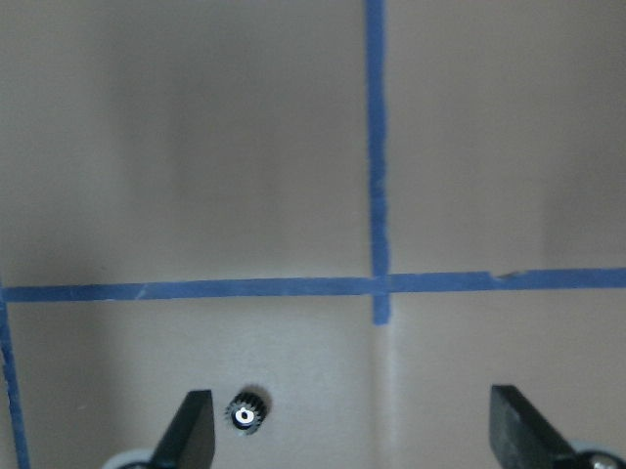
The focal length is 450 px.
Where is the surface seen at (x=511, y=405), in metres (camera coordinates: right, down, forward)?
(0.056, 0.049, 0.129)

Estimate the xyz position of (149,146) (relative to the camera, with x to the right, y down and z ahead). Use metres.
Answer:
(-0.093, -0.049, 0.254)

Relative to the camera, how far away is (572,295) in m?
0.223

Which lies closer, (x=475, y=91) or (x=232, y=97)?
(x=475, y=91)

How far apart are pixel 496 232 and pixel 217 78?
0.164 metres

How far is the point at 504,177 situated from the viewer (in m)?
0.222

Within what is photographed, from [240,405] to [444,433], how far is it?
115 mm

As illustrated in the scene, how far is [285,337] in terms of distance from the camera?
254mm

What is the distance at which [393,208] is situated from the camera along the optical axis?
0.234 meters

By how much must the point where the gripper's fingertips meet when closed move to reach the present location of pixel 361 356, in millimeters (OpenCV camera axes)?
(13, 9, 87)

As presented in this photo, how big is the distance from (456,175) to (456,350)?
9.1 centimetres

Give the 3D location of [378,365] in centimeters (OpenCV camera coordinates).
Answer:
(3.4, 7.1, 24.6)

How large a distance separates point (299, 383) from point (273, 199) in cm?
10.4

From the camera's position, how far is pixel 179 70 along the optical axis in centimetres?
24.5

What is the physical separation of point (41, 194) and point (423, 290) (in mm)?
228

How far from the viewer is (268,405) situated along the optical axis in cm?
26.2

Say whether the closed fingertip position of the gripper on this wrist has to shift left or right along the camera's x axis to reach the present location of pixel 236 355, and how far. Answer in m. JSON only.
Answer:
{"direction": "left", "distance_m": 0.057}

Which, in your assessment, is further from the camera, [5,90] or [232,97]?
[5,90]

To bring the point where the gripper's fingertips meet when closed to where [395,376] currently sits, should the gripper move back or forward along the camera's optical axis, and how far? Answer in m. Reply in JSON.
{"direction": "forward", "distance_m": 0.085}

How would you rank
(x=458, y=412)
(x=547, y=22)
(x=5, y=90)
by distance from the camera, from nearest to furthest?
1. (x=547, y=22)
2. (x=458, y=412)
3. (x=5, y=90)

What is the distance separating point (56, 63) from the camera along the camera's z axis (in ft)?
0.846

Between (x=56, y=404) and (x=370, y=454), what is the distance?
200mm

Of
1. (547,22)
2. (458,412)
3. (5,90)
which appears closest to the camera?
(547,22)

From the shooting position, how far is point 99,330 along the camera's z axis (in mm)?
276

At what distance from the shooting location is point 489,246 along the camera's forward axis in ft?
0.746

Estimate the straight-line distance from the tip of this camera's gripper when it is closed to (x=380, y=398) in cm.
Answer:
9.7
